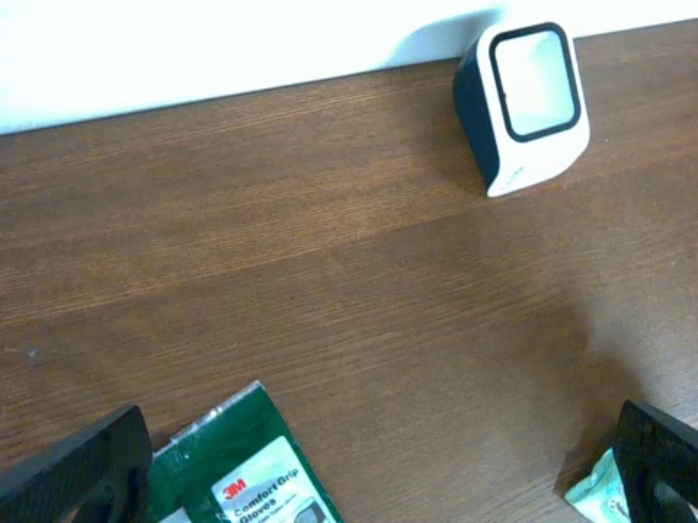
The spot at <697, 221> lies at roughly 17.6 inches from the camera.
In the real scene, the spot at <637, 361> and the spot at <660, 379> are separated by 1.1 inches, point to point.
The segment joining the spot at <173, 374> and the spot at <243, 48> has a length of 10.0 inches.
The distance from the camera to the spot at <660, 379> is 16.0 inches.
